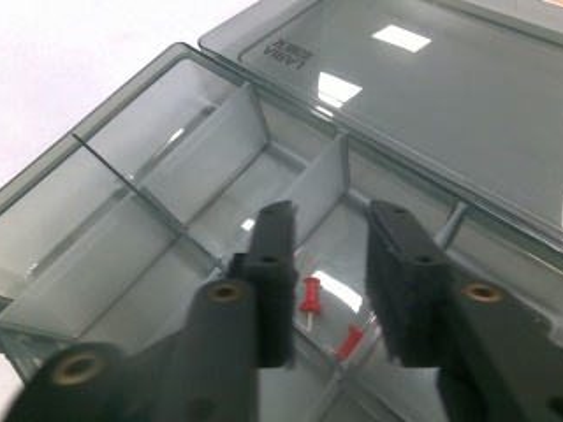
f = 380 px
Quick check: how far is the surface at (97, 241) from the surface at (475, 180)? Round it. Write numbers in words.
Fifteen centimetres.
Quick check: how far is the surface at (104, 173) from the surface at (389, 132)? Round it. Write numbers in words.
Fourteen centimetres.
Quick check: how far is the surface at (141, 138) from the surface at (486, 220)? Round it. Write numbers in words.
Sixteen centimetres.
The surface at (475, 180) is how far from the camera? Round it. Write numbers in words.
Sixteen centimetres.
Is the distance from the camera to the surface at (141, 138) smaller than the distance from the camera to the surface at (486, 220)? (yes/no)
No.
Say the depth of the surface at (317, 296). Round it. Write numbers in words.
Fifteen centimetres.
I'm trying to tell which is farther from the camera, the surface at (97, 241) or the surface at (389, 132).
The surface at (389, 132).
What's the camera's distance to the surface at (104, 173)? Round it. Write numbers in words.
Nineteen centimetres.
